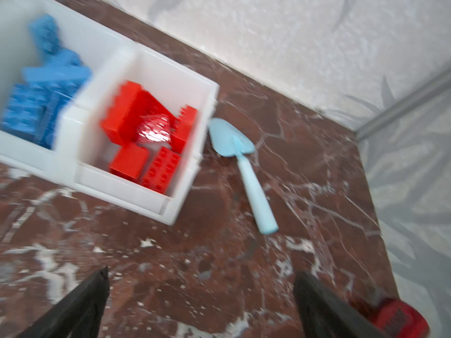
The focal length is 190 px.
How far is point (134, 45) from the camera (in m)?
0.245
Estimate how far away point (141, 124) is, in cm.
24.3
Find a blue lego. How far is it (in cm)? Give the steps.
Position in the image: (43, 27)
Opposite edges: (34, 42), (57, 32)
Size in the image = √((57 - 34)² + (42 - 32)²) = 25 px
Real size ≈ 3.0 cm
Depth = focal length × real size / size in the image = 190 × 3.0 / 25 = 22.8 cm
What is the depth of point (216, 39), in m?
0.443
